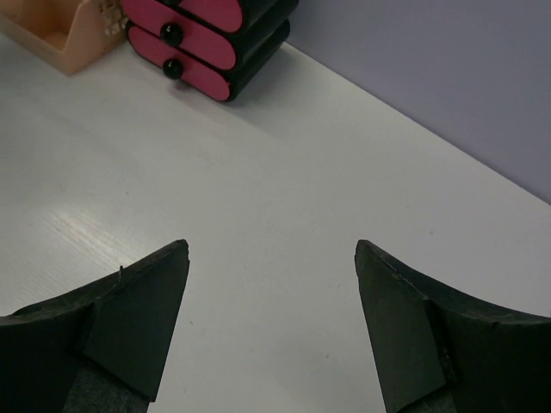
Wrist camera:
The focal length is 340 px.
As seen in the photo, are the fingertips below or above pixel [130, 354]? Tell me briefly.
The fingertips appear above pixel [130, 354] in the photo.

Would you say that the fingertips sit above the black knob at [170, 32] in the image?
No.

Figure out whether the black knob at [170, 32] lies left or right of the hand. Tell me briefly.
Confirmed: left.

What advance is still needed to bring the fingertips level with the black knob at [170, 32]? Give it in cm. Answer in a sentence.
The black knob at [170, 32] is 37.0 cm ahead.

